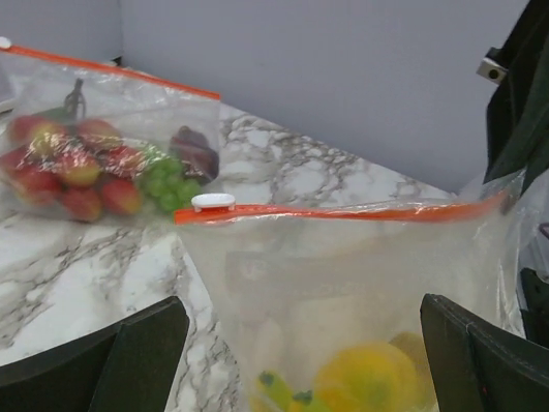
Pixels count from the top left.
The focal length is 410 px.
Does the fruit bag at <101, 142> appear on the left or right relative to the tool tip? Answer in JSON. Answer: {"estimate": "left"}
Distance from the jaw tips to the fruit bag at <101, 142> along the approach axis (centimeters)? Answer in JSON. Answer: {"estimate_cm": 26.6}
